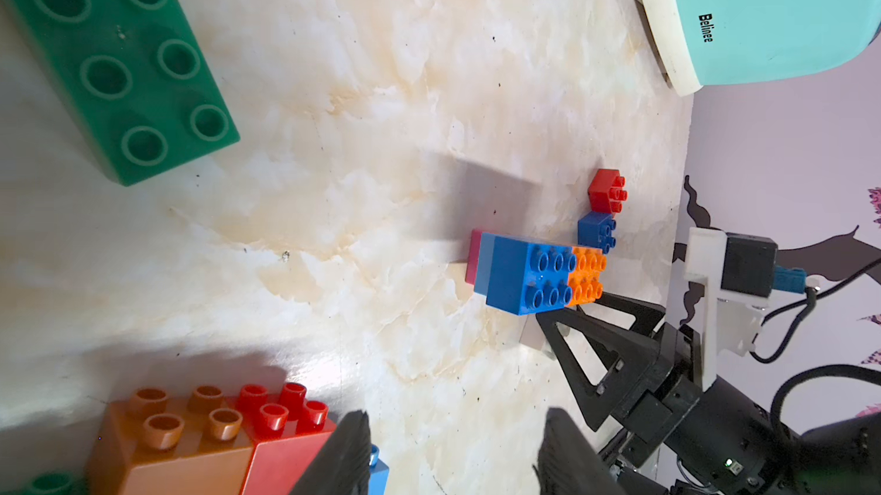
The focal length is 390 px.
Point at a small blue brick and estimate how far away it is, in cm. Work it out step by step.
Pixel: (531, 267)
Edges: (526, 314), (533, 243)
Apparent size = sqrt((533 - 526)^2 + (314 - 243)^2) = 71 px
Real size ≈ 3.1 cm
Depth = focal length * real size / apparent size = 390 * 3.1 / 71 = 17.0 cm
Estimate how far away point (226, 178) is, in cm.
13.2
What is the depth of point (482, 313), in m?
0.255
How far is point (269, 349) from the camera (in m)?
0.149
